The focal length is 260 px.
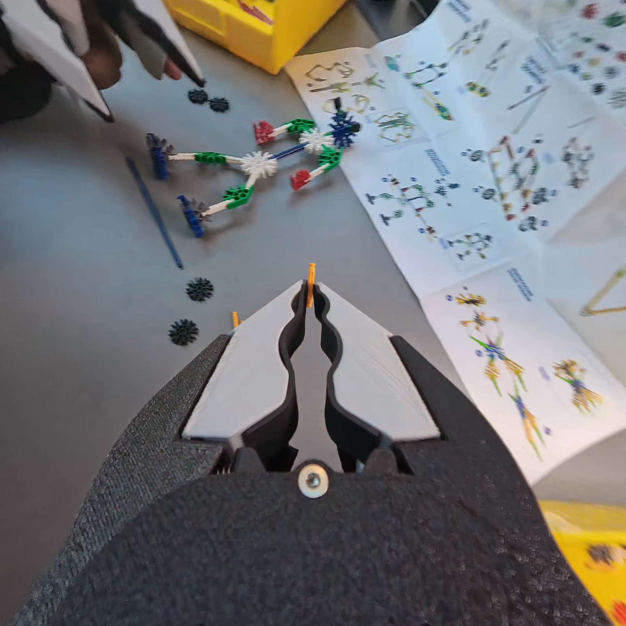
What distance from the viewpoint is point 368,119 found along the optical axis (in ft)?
1.135

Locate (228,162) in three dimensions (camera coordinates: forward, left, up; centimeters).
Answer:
(29.2, 9.4, 16.7)

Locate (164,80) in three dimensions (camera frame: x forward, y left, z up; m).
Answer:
(0.314, 0.177, 0.279)

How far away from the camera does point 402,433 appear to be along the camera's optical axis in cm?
6.5

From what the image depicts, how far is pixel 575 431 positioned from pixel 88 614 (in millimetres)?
360

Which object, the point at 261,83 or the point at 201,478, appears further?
the point at 261,83

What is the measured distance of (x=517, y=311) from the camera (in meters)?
0.286

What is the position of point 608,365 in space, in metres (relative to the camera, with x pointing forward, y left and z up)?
(0.259, -0.292, -0.052)

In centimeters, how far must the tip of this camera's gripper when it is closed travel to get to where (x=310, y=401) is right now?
11.6

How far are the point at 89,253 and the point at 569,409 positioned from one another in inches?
18.73

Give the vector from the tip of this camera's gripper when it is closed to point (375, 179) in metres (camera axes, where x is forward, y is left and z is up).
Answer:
(0.164, -0.075, 0.147)

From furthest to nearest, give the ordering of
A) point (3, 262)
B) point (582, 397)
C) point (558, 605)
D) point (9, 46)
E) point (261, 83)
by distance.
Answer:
point (261, 83)
point (582, 397)
point (3, 262)
point (9, 46)
point (558, 605)

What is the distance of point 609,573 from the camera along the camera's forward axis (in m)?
0.212

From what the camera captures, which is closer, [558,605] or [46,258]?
[558,605]

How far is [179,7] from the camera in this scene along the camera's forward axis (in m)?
0.313

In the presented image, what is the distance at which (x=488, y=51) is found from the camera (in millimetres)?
326

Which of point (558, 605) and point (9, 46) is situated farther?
point (9, 46)

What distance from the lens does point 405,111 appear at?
35.9 cm

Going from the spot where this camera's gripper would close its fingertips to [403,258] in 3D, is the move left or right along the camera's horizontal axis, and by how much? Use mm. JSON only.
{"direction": "right", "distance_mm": 99}

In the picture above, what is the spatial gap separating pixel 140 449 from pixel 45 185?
0.325 metres

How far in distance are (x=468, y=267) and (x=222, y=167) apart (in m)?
0.296

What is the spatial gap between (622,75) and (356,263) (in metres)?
0.252

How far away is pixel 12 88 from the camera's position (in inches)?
10.22

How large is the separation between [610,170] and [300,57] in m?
0.383

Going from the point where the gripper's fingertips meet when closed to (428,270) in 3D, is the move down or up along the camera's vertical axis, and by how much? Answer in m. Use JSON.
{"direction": "up", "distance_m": 0.032}

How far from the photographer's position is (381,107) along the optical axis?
355 mm

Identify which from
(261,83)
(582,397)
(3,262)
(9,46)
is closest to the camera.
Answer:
(9,46)
